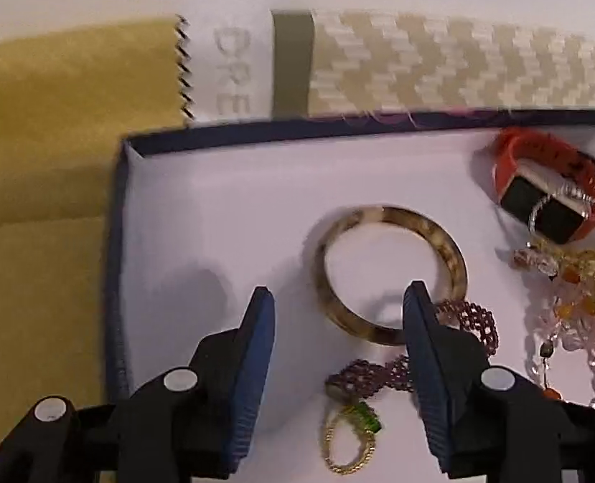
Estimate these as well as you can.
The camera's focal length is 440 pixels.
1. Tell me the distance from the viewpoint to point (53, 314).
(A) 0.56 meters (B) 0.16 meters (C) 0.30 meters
B
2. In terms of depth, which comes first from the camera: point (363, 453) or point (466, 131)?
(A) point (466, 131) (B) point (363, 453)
B
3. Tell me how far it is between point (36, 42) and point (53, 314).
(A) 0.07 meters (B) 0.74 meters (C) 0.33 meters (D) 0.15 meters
D
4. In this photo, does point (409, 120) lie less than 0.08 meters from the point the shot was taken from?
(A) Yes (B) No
B
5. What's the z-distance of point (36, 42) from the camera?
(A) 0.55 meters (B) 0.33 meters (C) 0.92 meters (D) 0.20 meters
D
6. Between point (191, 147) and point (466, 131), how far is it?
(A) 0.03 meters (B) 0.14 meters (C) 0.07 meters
B
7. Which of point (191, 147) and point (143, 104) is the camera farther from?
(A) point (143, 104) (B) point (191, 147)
A
